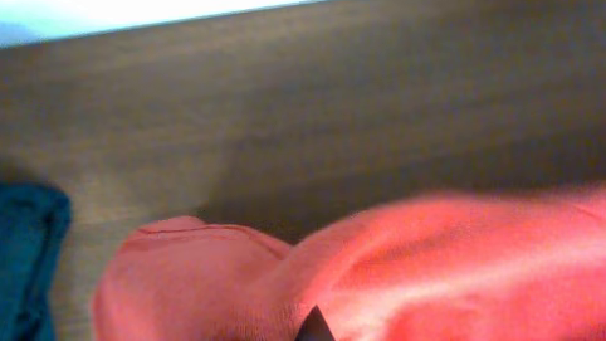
Input: Let me check the distance from the surface at (215, 199) to the surface at (578, 185).
(A) 1006 mm
(B) 550 mm
(C) 300 mm
Output: (C) 300 mm
Input: I'd like to know the distance between the surface at (387, 203) and the surface at (180, 67).
(A) 292 mm
(B) 197 mm
(C) 435 mm
Output: (B) 197 mm
Input: The surface at (578, 185) is less than 200 mm from camera, true?
(A) Yes
(B) No
Output: (B) No
Input: Give the depth of the surface at (210, 78) relative to the camera.
(A) 37 mm
(B) 156 mm
(C) 322 mm
(D) 76 mm
Output: (C) 322 mm
Input: distance from camera to the surface at (180, 67)?
(A) 179 mm
(B) 56 mm
(C) 320 mm
(D) 100 mm
Output: (C) 320 mm
Input: How much distance separates the camera from the surface at (387, 203)?
(A) 156 mm
(B) 326 mm
Output: (B) 326 mm
Input: Estimate the distance that separates the surface at (210, 78) and the surface at (89, 178).
(A) 119 mm
(B) 66 mm
Output: (A) 119 mm
Input: distance camera the surface at (89, 178)
(A) 301 mm
(B) 84 mm
(C) 159 mm
(D) 569 mm
Output: (A) 301 mm
